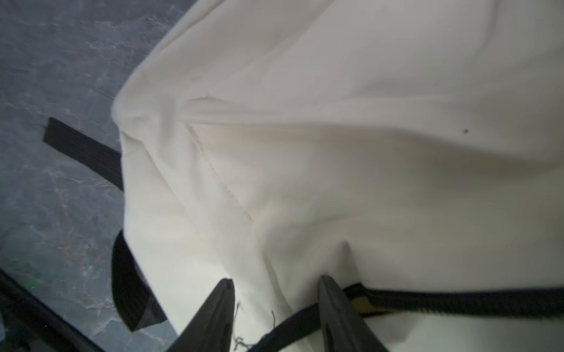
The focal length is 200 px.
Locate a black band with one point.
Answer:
(457, 300)

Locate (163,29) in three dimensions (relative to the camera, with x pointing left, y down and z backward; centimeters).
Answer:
(11.0, -13.4, -19.3)

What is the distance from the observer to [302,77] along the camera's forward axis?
0.404 feet

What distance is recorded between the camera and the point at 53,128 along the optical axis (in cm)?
20.7

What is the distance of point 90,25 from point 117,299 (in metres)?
0.257

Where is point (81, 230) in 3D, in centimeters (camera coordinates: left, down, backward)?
(19.5, 5.2, -19.7)

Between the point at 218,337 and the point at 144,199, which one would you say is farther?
the point at 144,199

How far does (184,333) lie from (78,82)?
26.6 centimetres

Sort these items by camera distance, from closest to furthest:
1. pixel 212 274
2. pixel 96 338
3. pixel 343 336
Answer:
pixel 343 336, pixel 212 274, pixel 96 338

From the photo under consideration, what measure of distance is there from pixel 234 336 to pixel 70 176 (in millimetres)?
223

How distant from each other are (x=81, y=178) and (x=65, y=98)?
0.083 meters

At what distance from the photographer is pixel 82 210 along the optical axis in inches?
7.80

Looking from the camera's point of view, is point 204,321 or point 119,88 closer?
point 204,321

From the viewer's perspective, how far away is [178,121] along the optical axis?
0.419 feet

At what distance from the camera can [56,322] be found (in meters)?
0.195

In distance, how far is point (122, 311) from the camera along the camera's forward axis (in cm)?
17.4

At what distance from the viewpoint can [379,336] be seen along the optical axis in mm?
101

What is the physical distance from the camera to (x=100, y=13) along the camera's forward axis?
205 millimetres
